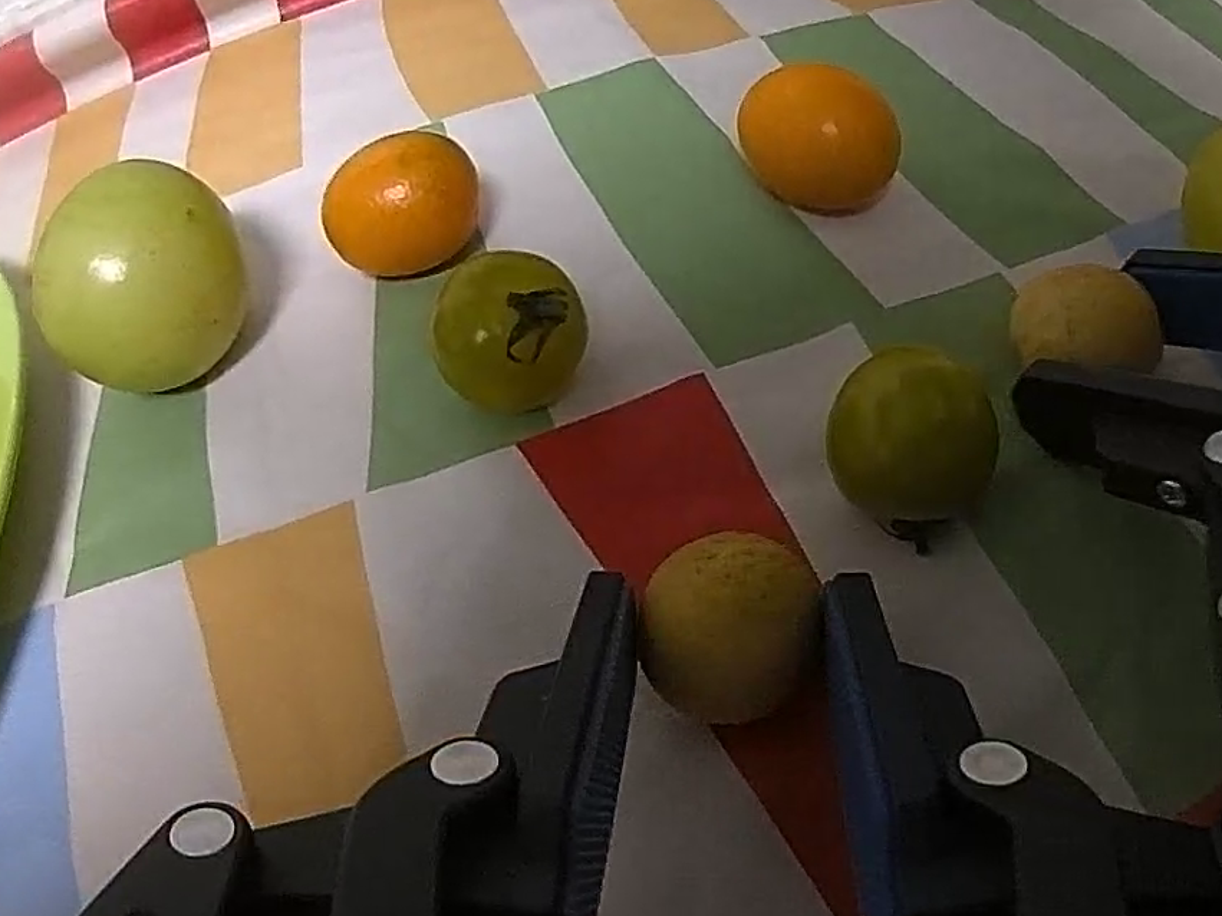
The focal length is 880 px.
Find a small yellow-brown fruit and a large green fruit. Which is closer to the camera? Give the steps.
Small yellow-brown fruit: pixel (734, 628), depth ≈ 11.1 cm
Large green fruit: pixel (138, 276), depth ≈ 14.3 cm
Comparison: 11.1 < 14.3
Closer to the camera: small yellow-brown fruit
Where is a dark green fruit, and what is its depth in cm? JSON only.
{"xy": [509, 329], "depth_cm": 14.7}
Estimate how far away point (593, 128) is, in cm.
22.2
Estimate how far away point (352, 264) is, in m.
0.180
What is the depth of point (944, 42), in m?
0.251
